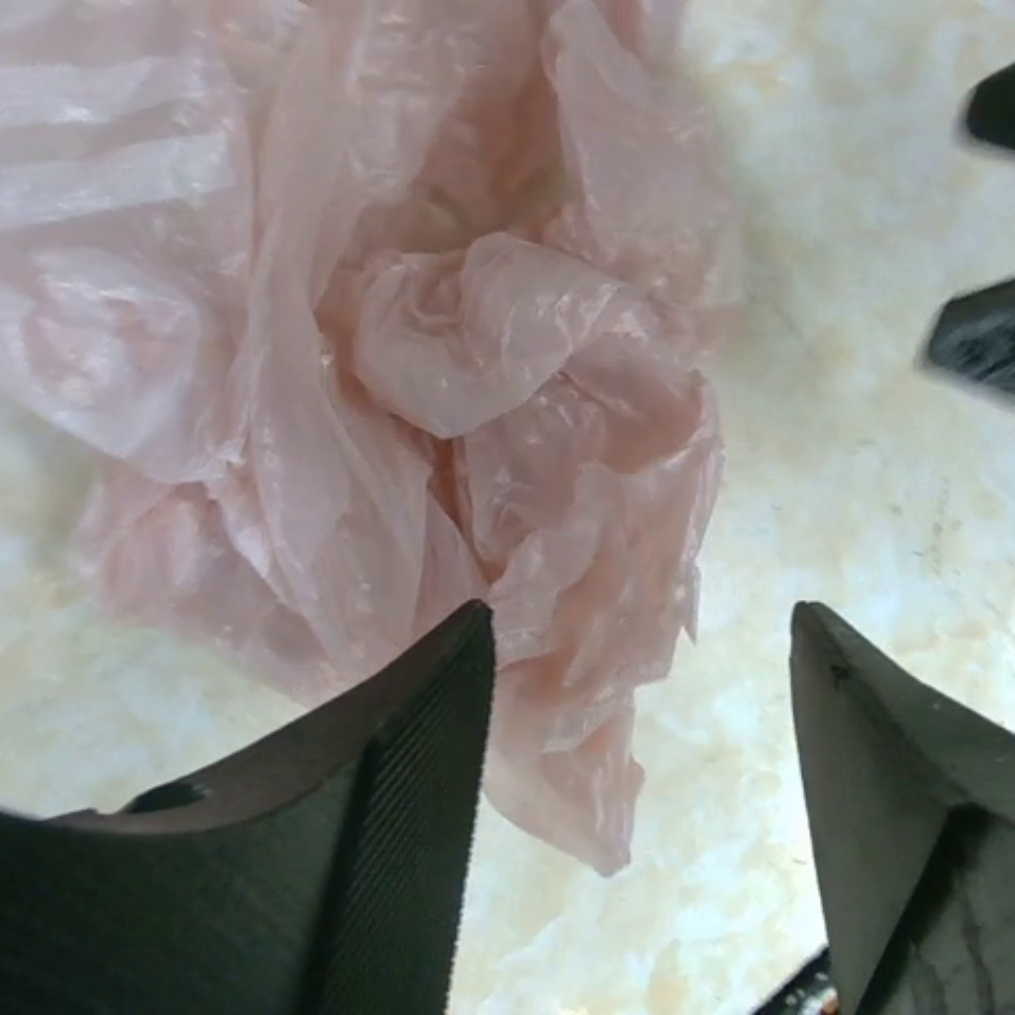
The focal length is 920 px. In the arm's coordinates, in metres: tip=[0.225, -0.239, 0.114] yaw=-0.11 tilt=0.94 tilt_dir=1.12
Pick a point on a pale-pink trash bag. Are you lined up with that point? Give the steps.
Pale-pink trash bag: pixel (320, 242)
Where the gripper would land if it went straight down: (594, 611)
Gap right in the image ≈ -0.046 m
Gap up in the image ≈ 0.069 m
Image right, in the arm's axes = (cos(yaw), sin(yaw)) = (cos(-0.11), sin(-0.11)) = (0.994, -0.110)
Image up, in the arm's axes = (-sin(yaw), cos(yaw)) = (0.110, 0.994)
Move = gap right · image right + gap up · image up = -0.046 · (0.994, -0.110) + 0.069 · (0.110, 0.994) = (-0.038, 0.074) m
Target = tip + move = (0.225, -0.239) + (-0.038, 0.074) = (0.187, -0.165) m
Length of the move = √((-0.038)² + 0.074²) = 0.083 m
Lined up (within 0.02 m)? 0.083 ≥ 0.02, so no
